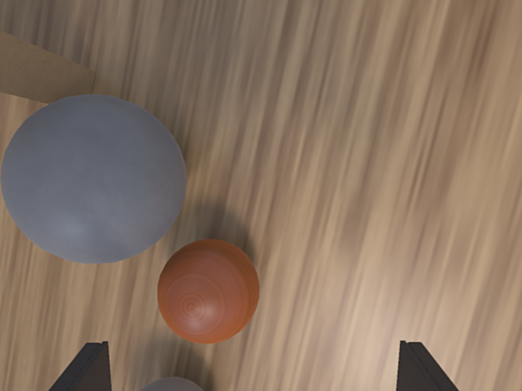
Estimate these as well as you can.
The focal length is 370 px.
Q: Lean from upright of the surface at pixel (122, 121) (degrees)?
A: 28°.
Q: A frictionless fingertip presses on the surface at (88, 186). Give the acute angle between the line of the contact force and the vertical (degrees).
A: 23°.
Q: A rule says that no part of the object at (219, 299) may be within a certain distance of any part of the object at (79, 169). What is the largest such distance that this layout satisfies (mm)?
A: 8 mm.
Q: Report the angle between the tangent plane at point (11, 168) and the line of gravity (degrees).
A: 67°.
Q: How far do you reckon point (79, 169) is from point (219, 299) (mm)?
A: 66 mm.
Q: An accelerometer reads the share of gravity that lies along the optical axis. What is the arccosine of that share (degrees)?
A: 10°.
